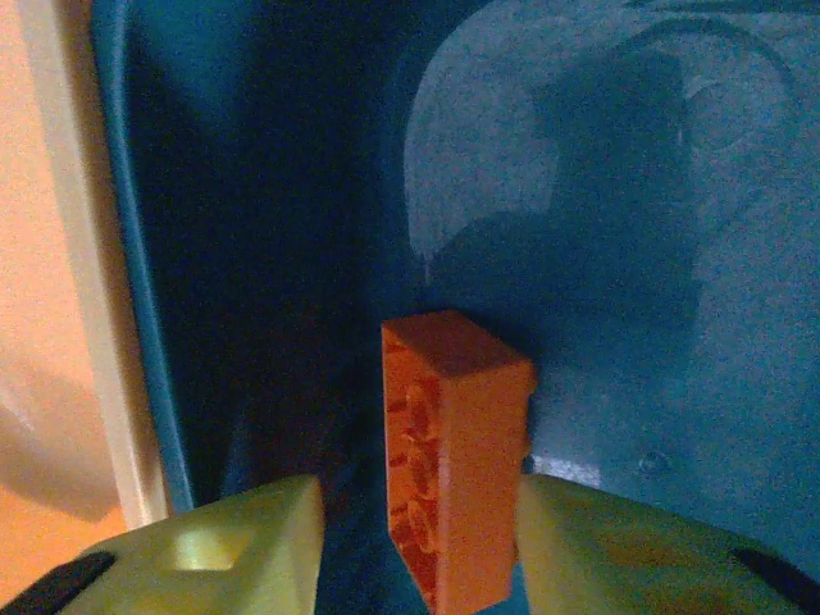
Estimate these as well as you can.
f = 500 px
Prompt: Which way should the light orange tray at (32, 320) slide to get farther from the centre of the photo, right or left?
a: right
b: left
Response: b: left

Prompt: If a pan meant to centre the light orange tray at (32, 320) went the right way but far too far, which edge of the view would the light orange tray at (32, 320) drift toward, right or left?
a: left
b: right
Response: b: right

